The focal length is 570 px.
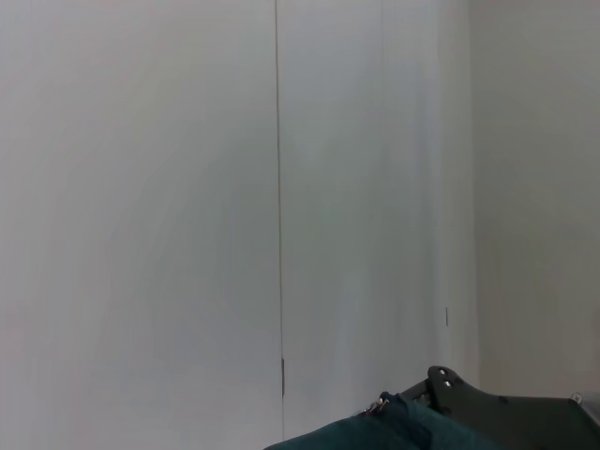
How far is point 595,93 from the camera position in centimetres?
163.4

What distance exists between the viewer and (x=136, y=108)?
1.639 feet

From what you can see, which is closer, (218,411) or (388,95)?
(218,411)

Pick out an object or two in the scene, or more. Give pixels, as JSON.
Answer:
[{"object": "metal ring", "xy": [377, 406]}]

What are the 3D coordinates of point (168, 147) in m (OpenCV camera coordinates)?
(-0.117, -0.075, 0.533)

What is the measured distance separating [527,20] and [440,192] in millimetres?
724

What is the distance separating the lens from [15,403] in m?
0.392

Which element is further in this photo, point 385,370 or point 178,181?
point 385,370

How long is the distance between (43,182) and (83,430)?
19.1 centimetres

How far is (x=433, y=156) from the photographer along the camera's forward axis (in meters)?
1.332

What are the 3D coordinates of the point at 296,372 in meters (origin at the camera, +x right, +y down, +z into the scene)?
(0.003, 0.187, 0.736)

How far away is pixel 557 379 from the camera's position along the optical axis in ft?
5.461

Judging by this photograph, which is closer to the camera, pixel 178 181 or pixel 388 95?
pixel 178 181

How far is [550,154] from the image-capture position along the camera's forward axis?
1684mm

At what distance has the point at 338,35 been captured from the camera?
2.875ft

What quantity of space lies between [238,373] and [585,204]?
1372 millimetres

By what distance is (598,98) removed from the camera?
1630 millimetres

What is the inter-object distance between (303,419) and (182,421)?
248mm
